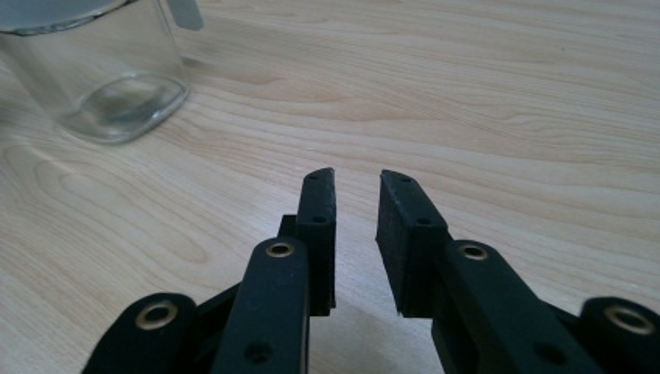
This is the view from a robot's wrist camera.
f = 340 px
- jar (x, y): (94, 70)
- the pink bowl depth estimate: Not in frame.
